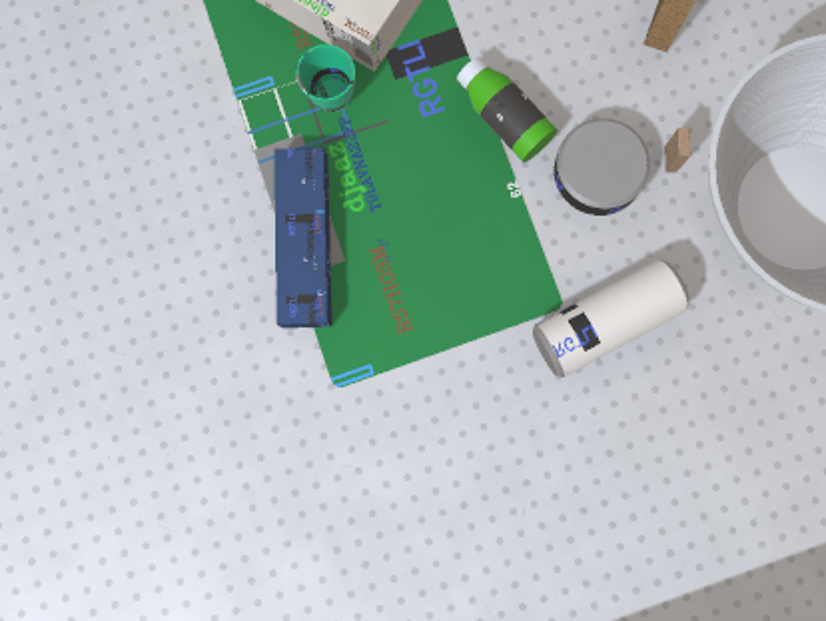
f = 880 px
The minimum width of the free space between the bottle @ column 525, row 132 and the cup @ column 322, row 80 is 9.5 centimetres.
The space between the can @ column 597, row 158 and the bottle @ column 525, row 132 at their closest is 1.0 centimetres.
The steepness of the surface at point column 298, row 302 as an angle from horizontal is 0 deg.
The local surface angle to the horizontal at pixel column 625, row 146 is 0 deg.
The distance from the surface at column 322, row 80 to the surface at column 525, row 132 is 20.4 centimetres.
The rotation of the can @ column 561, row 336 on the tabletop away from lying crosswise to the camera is 28 deg.
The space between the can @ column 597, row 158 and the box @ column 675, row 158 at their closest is 2.1 centimetres.
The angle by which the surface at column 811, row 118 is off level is 60 deg.
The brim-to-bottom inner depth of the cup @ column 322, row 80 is 5.1 centimetres.
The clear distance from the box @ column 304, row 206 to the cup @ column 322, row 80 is 3.8 centimetres.
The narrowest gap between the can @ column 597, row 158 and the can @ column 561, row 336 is 5.7 centimetres.
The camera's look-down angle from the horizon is 81 deg.
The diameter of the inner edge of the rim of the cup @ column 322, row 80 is 4.9 centimetres.
